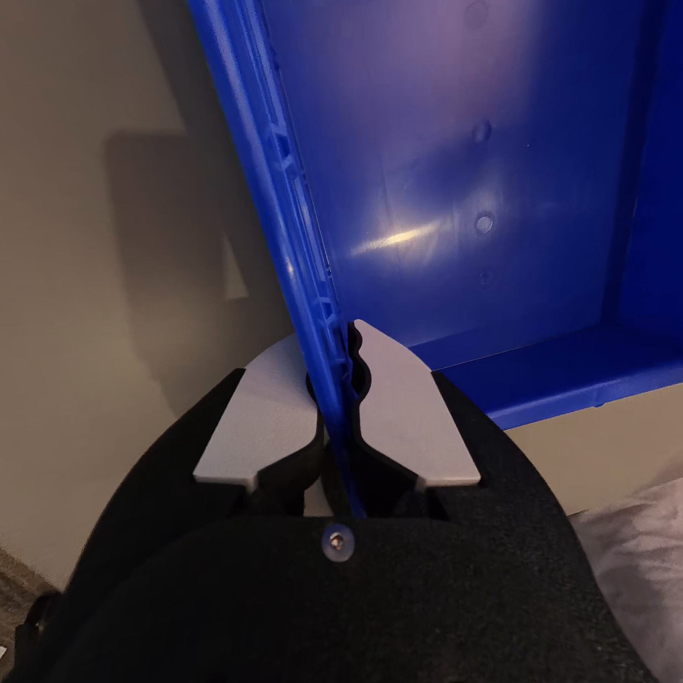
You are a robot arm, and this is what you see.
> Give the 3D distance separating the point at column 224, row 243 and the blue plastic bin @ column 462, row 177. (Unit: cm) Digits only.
13.0
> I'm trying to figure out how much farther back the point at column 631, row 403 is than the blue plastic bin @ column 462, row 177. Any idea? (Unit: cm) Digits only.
8.1
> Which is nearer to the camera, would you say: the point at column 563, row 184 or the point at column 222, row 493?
point at column 222, row 493
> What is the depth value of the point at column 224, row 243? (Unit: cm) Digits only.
15.2
